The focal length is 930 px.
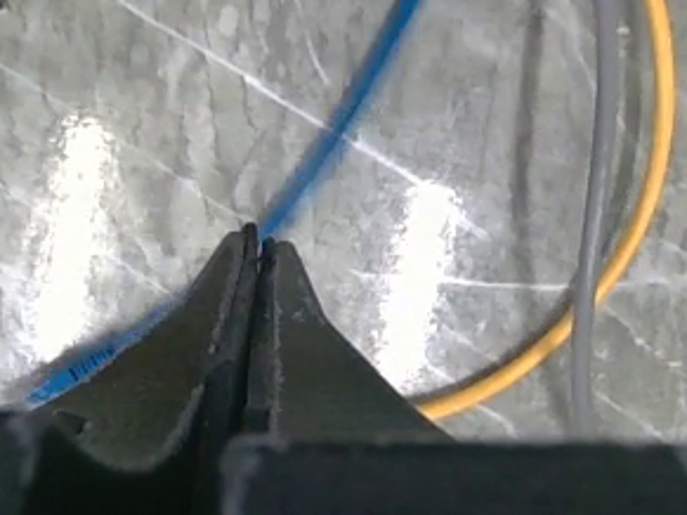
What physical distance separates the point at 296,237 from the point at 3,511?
281mm

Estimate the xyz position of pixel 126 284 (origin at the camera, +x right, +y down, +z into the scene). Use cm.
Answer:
(-7.4, 0.9, 31.5)

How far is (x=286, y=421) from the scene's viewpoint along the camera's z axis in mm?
79

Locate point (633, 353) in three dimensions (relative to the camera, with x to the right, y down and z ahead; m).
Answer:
(0.105, 0.034, 0.345)

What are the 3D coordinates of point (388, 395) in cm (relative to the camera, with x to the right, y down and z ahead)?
(0.4, 1.2, 8.7)

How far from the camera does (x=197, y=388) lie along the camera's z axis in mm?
87

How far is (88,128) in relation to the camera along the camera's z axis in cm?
29.9

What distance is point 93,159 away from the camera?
302 mm

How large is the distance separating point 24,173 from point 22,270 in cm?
3.3

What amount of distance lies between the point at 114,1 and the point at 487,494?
0.928 ft

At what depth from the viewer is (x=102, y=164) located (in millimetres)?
303

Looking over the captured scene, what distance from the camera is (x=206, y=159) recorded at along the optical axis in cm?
30.7

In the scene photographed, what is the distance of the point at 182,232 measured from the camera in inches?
12.29

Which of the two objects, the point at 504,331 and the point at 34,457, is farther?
the point at 504,331

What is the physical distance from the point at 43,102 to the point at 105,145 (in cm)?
2.4

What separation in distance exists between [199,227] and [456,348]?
101mm

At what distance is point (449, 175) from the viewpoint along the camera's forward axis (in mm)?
319

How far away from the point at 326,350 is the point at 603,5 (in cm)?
24.6

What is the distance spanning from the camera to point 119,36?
0.293 meters

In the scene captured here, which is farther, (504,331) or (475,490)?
(504,331)

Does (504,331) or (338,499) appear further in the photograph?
(504,331)
